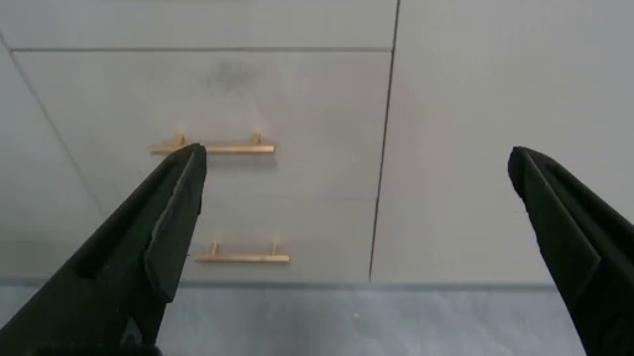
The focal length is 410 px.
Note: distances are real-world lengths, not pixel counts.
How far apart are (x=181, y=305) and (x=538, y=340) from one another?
0.699 m

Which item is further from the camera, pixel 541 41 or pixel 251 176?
pixel 251 176

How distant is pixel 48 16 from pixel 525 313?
0.890 m

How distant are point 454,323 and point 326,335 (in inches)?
9.72

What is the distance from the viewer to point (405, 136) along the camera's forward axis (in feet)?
1.663

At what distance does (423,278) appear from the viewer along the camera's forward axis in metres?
0.766

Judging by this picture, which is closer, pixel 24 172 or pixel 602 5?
pixel 602 5

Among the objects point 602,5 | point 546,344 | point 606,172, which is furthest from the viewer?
point 546,344

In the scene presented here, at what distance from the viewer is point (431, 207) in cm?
60.6

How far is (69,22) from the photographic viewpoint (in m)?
0.407

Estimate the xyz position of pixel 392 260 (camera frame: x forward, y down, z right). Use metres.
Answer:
(0.720, 0.146, 0.134)

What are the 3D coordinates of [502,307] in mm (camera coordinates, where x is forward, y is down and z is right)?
(797, 257, 369)

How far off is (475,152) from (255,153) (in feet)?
0.940

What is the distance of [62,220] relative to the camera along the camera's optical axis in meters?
0.657

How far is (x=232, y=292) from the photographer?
0.850 m

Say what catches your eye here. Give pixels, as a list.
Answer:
- drawer fronts (209, 137)

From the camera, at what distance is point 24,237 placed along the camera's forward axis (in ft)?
2.310

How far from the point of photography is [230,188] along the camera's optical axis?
1.915 feet
